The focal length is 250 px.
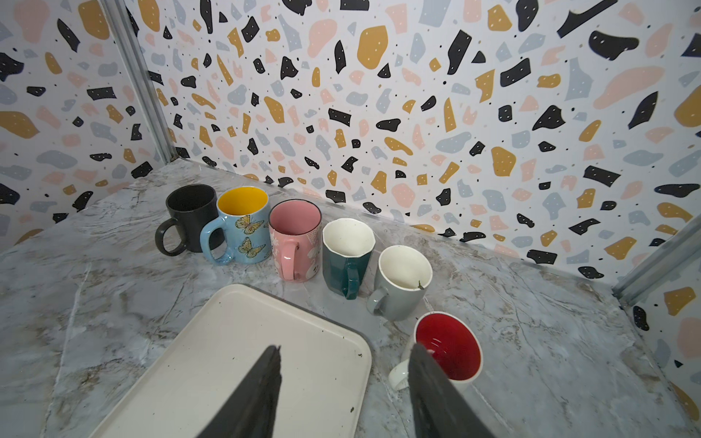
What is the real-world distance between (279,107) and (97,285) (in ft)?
1.52

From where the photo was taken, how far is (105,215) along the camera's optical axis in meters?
0.53

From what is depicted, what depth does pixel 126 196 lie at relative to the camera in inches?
22.89

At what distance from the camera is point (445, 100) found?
1.510 ft

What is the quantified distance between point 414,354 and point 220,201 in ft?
1.36

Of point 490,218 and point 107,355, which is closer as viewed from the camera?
point 107,355

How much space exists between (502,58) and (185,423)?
0.66 metres

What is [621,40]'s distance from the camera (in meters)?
0.35

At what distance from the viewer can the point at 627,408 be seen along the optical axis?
0.35 metres

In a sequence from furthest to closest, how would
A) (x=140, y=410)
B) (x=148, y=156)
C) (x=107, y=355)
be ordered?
(x=148, y=156)
(x=107, y=355)
(x=140, y=410)

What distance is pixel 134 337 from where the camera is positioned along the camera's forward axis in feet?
1.17

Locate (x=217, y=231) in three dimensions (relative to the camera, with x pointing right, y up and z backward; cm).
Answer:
(-24.8, -2.8, -48.1)

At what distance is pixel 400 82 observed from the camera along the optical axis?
1.538 feet

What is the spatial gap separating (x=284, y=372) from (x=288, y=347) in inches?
1.25

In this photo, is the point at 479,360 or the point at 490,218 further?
the point at 490,218

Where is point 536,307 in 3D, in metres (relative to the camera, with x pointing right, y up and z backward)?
(0.360, -0.160, -0.460)

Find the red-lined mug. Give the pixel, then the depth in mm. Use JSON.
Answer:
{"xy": [449, 349], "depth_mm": 354}

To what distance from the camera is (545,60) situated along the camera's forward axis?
15.27 inches
